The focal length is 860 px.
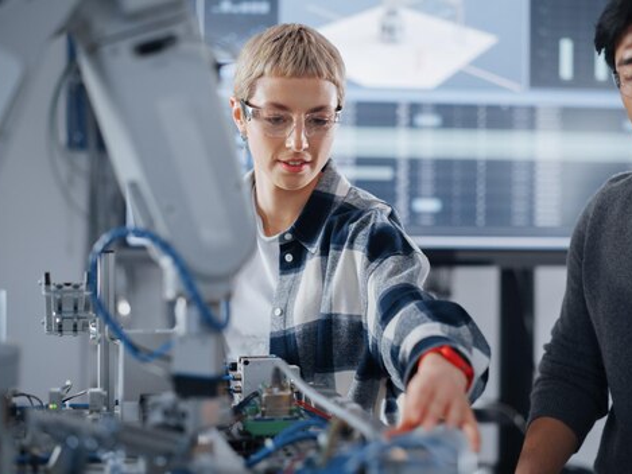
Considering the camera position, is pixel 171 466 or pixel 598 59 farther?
pixel 598 59

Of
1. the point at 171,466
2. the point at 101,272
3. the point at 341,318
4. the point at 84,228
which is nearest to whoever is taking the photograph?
the point at 171,466

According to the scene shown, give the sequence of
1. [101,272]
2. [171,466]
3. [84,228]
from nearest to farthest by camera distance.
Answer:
[171,466], [101,272], [84,228]

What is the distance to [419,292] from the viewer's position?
1.36 metres

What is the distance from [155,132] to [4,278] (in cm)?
210

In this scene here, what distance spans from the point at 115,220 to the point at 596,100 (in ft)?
5.61

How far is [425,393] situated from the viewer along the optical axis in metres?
1.03

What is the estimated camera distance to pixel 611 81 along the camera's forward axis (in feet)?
9.83

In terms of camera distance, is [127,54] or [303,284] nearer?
[127,54]

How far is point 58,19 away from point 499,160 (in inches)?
88.7

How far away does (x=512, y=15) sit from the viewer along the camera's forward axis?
9.68 feet

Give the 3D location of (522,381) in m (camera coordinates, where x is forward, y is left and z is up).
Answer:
(3.01, -0.72, -0.51)

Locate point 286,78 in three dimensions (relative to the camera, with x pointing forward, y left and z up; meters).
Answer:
(1.67, 0.06, 0.31)

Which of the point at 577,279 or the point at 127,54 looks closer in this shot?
the point at 127,54

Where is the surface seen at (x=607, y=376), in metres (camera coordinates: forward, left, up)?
(1.71, -0.58, -0.28)

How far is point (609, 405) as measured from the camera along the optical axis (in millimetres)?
1987

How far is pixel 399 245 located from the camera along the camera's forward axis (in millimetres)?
1567

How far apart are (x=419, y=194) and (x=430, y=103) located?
315mm

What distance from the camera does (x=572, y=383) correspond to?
172 centimetres

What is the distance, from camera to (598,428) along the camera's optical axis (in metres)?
3.17

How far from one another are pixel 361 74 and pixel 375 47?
0.10 m

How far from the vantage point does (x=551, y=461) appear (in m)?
1.61

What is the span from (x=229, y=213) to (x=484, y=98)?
7.08 ft
